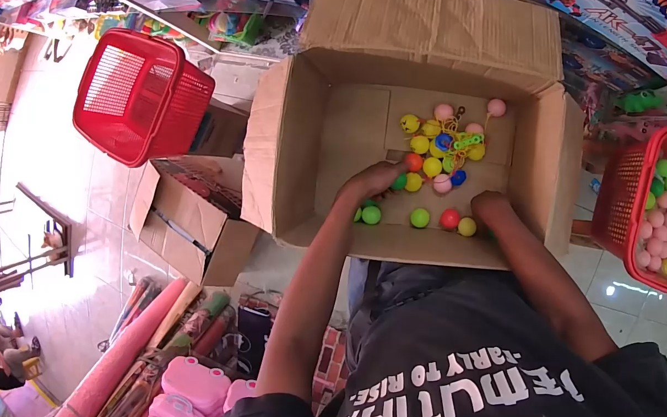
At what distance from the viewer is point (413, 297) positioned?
1.356ft

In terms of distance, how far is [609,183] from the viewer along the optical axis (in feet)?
1.712

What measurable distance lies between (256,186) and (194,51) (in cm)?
123.8

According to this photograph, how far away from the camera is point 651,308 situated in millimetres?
1123

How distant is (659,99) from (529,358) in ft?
2.575

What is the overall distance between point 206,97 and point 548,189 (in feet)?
2.613

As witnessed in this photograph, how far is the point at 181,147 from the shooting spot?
2.714 ft

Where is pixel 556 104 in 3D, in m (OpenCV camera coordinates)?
(0.315, -0.163, 0.402)

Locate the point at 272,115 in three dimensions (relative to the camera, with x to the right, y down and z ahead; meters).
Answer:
(-0.095, -0.138, 0.490)

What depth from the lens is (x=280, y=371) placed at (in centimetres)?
30.6

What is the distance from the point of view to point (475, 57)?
408mm

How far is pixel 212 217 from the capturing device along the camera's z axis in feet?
3.623

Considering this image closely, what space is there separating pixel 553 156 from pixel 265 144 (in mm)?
429

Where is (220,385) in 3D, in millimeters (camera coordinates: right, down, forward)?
(-397, 552, 956)

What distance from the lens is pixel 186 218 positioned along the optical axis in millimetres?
1147

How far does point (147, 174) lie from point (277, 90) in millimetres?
916

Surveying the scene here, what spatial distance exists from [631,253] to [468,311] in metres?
0.358

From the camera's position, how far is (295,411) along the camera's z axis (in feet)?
0.889
